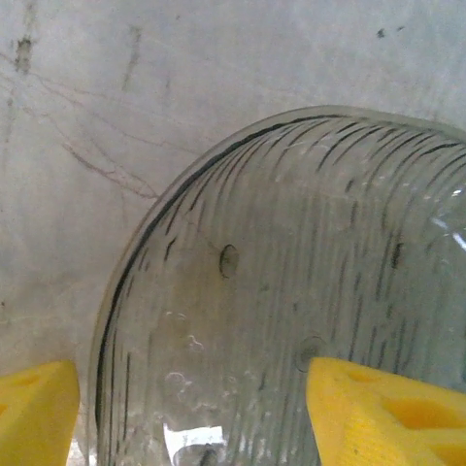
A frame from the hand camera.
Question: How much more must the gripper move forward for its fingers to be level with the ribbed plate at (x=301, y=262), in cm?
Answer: 3.1 cm

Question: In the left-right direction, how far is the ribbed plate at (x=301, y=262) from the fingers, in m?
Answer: right by 0.033 m

